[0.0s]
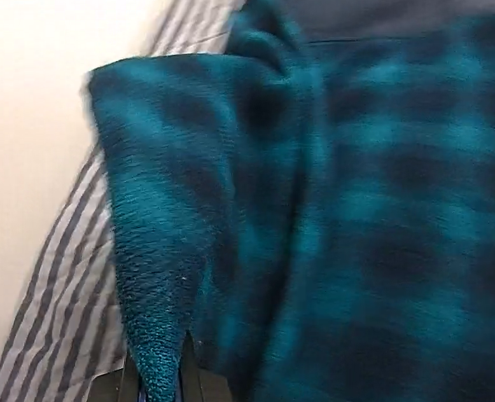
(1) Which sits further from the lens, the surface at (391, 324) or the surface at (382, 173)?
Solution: the surface at (382, 173)
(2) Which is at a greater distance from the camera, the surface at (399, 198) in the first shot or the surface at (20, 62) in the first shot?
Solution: the surface at (20, 62) in the first shot
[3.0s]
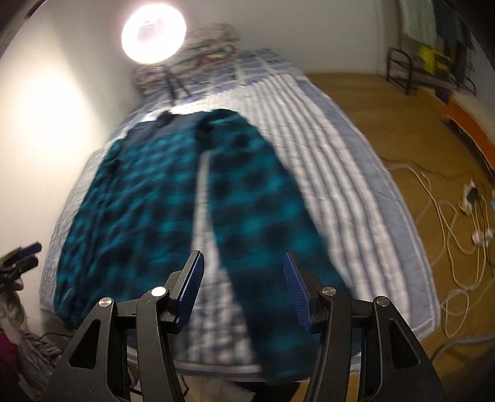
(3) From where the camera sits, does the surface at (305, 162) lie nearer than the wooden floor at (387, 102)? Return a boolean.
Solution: true
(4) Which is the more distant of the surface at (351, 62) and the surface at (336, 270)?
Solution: the surface at (351, 62)
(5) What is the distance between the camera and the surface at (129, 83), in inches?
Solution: 37.5 inches
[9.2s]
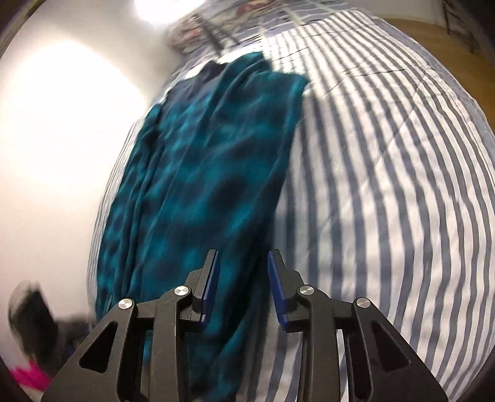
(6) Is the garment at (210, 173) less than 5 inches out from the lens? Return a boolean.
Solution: false
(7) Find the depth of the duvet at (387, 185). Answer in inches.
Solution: 5.1 inches
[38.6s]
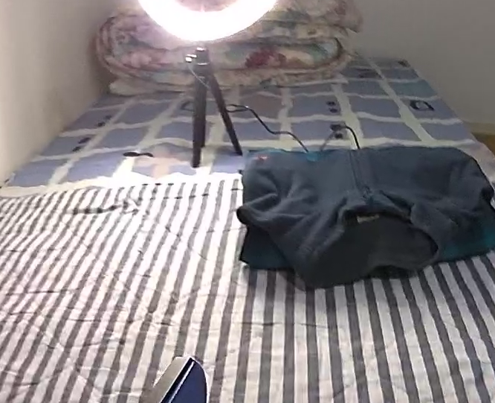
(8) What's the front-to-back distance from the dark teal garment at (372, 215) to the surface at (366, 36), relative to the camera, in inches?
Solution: 45.4 inches
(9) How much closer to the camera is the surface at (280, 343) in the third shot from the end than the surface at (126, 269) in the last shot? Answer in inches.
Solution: 14.6 inches
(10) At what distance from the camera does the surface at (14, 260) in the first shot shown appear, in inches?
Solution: 13.9 inches
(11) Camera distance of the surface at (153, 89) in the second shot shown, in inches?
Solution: 40.2 inches
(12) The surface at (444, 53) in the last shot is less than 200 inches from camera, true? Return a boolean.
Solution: true
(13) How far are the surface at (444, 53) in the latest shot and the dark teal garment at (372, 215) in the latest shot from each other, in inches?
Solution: 56.5 inches
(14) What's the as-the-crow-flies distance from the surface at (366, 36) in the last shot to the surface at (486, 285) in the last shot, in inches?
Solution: 54.9 inches
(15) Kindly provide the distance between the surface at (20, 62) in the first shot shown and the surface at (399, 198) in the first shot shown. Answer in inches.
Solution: 14.7 inches
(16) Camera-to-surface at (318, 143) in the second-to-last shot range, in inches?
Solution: 7.2 inches
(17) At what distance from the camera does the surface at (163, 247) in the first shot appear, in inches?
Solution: 4.5 inches
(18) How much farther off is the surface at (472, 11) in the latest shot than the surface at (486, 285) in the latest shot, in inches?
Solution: 42.2 inches
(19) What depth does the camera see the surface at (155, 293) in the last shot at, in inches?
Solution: 19.7 inches
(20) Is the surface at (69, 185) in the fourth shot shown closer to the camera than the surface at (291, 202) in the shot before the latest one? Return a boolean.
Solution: false
